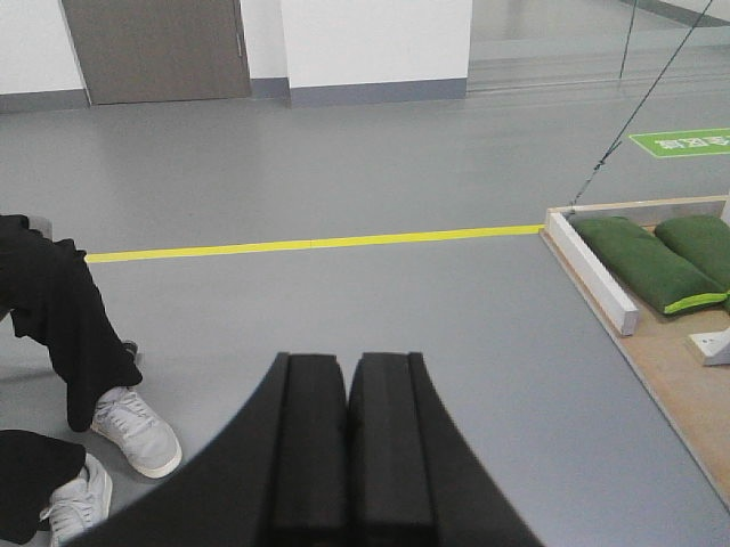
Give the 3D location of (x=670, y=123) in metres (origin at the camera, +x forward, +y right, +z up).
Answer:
(2.613, 1.459, 0.582)

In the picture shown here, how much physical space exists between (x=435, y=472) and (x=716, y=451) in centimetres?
128.7

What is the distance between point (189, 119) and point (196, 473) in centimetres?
311.5

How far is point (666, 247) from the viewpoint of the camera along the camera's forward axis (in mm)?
1591

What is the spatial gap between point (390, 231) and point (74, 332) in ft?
3.758

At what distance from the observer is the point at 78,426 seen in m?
1.096

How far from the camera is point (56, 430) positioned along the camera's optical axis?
1.264 metres

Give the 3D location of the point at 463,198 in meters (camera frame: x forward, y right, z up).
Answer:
(2.093, 0.413, 0.190)

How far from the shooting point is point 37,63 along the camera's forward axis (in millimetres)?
3111

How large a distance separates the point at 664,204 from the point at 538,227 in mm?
378

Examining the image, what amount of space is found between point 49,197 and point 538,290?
188.7 cm

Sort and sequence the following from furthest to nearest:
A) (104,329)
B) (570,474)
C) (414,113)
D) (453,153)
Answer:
1. (414,113)
2. (453,153)
3. (570,474)
4. (104,329)

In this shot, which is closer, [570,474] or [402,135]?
[570,474]

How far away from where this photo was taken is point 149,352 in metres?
1.457

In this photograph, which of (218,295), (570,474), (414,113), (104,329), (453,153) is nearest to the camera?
(104,329)

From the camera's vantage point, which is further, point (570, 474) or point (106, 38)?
point (106, 38)

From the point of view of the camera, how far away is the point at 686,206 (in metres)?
1.787

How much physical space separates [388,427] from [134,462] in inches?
47.01

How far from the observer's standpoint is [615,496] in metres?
1.057

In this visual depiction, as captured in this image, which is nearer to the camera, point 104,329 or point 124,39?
point 104,329

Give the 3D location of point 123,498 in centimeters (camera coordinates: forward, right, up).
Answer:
(110.4, -44.3, -48.3)

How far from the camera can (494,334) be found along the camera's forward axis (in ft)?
4.765

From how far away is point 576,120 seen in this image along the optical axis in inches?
106.39
